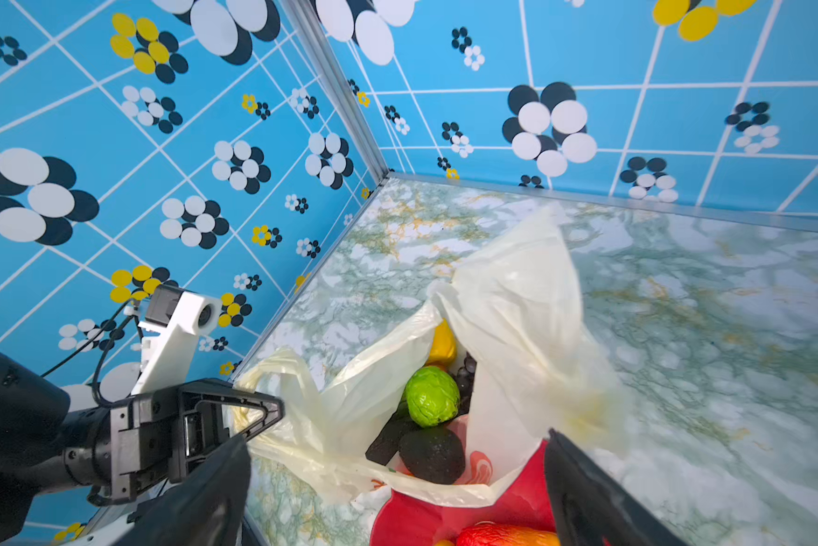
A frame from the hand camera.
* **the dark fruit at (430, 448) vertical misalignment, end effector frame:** Down 24.1cm.
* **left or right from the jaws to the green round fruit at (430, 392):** Right.
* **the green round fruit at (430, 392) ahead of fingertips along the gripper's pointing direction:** 22.6cm.
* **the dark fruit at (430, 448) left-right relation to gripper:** Right.
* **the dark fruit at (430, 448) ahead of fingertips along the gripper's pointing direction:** 17.2cm.
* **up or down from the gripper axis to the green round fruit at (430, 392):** Down.
